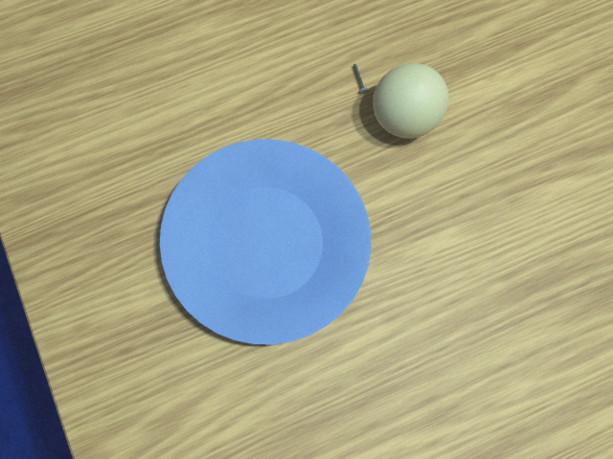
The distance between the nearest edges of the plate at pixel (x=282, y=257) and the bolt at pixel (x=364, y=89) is 7.2 centimeters.
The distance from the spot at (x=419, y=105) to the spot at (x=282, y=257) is 15.1 centimeters.
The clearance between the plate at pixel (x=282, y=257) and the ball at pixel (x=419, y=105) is 4.8 centimeters.
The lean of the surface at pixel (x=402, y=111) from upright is 41 degrees.
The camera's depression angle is 75 degrees.
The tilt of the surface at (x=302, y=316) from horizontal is 25 degrees.
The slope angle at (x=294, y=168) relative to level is 25 degrees.
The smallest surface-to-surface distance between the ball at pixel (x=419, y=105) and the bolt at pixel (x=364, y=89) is 1.3 centimeters.
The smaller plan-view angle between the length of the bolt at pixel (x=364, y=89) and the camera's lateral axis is 74 degrees.
